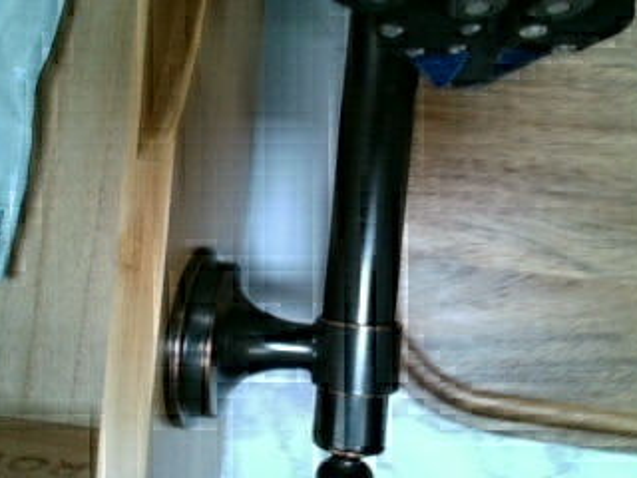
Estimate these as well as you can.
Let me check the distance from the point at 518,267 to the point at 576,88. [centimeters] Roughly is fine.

7 cm.

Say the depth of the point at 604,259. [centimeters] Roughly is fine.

24 cm.

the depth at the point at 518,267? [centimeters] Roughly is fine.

24 cm.

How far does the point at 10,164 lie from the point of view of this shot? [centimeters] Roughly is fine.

25 cm.

